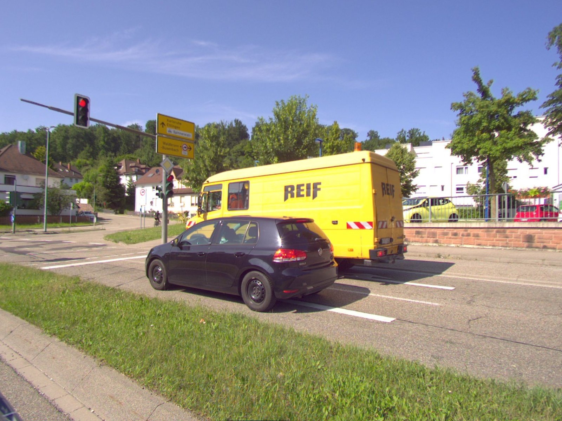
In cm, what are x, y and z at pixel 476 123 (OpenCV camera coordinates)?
(788, -343, 1473)

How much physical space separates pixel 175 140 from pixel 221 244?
1329cm

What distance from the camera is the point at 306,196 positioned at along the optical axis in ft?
26.5

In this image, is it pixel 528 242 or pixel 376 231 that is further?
pixel 528 242

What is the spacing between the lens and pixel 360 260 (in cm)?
785

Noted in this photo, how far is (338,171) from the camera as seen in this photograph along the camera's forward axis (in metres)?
7.67

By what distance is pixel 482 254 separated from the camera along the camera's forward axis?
38.2 feet

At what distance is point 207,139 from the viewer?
99.3ft

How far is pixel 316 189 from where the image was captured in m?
8.03

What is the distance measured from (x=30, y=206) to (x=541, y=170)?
6671 centimetres

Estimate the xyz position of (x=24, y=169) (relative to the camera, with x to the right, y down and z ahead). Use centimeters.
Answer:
(-3895, -609, 5082)

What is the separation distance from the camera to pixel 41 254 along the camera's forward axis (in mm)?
13743

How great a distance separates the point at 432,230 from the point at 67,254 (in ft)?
49.5

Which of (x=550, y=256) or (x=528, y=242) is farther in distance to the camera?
(x=528, y=242)

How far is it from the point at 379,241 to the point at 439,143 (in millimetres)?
52762

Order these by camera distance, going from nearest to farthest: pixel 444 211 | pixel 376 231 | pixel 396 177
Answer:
pixel 376 231, pixel 396 177, pixel 444 211

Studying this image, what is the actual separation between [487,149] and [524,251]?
398cm

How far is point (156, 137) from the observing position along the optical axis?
16.8m

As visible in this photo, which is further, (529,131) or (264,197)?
(529,131)

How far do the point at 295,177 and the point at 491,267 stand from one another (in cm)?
575

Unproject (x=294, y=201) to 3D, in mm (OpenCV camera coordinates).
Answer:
(299, -197, 8257)

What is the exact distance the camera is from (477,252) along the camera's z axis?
39.1ft

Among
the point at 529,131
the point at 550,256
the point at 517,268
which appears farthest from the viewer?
the point at 529,131
